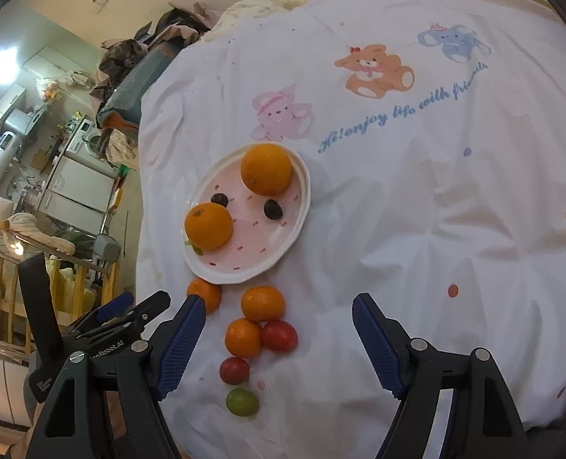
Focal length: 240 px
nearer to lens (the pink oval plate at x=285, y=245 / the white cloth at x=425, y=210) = The white cloth
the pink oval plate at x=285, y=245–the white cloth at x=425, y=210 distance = 0.145 meters
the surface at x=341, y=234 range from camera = 0.228 meters
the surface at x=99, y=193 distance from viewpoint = 2.053 meters
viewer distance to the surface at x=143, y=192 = 0.482 meters
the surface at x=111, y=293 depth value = 1.160 meters
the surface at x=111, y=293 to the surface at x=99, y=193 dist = 1.540 meters
